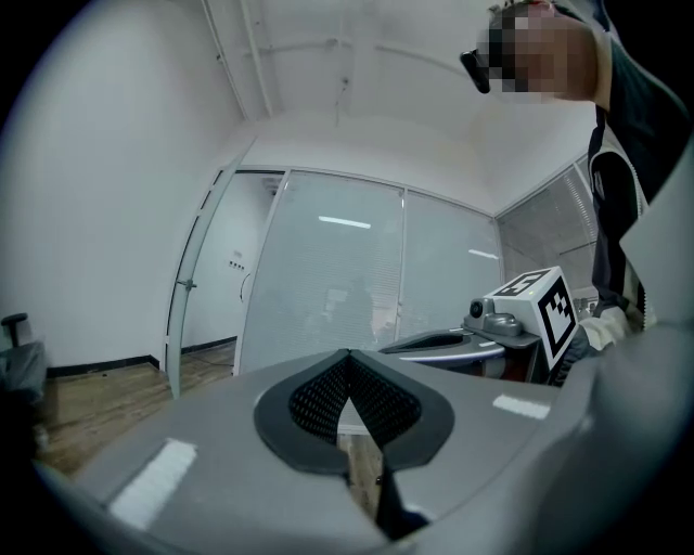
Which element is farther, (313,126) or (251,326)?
(313,126)

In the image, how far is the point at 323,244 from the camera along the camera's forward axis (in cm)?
130.5

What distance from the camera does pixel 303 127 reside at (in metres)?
1.576

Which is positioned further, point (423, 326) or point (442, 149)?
point (442, 149)

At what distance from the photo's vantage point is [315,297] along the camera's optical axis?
122.2 centimetres

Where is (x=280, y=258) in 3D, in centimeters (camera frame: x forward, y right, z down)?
(126.1, -54.4, -13.2)

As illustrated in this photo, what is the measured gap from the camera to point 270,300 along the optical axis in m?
1.195

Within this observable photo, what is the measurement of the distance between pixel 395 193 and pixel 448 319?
4.107 ft

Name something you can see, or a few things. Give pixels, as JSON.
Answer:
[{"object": "small handle", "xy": [188, 285]}]

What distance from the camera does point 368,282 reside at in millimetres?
1270

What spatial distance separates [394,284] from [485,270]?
3.354 ft

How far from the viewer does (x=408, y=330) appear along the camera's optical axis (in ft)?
3.992

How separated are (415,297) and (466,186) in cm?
152.7

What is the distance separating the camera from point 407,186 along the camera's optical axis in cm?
146.2

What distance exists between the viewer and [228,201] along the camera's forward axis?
1390mm

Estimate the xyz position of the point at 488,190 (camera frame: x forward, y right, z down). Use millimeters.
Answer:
(1589, 1820, -1098)

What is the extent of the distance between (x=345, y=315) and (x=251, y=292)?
2.529ft
